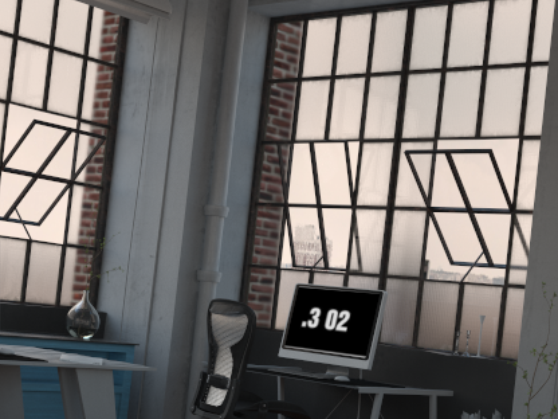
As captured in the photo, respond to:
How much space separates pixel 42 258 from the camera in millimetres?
8336

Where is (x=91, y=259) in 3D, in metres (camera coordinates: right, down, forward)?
(-1.37, 0.37, 8.67)

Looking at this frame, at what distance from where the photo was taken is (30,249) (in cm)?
824

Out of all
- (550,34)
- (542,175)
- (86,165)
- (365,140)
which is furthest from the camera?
(86,165)

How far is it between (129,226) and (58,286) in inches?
26.2

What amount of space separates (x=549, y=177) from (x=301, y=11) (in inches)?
99.7

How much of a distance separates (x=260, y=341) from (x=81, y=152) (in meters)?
1.82

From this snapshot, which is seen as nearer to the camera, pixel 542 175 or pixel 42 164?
pixel 542 175

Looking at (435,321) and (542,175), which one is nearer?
(542,175)

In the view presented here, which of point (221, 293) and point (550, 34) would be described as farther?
point (221, 293)

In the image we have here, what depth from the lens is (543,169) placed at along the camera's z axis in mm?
6794

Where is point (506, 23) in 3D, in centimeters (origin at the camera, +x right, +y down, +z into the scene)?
(141, -115, 748)

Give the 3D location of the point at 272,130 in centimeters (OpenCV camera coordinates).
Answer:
(-4, -57, 866)

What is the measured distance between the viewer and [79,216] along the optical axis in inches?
338

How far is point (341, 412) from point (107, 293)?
79.6 inches

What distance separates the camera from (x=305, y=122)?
8468 mm

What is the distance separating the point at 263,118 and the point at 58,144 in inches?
59.8

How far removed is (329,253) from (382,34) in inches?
60.4

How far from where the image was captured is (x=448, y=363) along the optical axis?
23.7 ft

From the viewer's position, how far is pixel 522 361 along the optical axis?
6704 millimetres

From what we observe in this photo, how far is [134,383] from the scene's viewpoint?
829 centimetres

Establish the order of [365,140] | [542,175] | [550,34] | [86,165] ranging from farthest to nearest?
[86,165] > [365,140] > [550,34] > [542,175]

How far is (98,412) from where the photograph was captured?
18.9ft
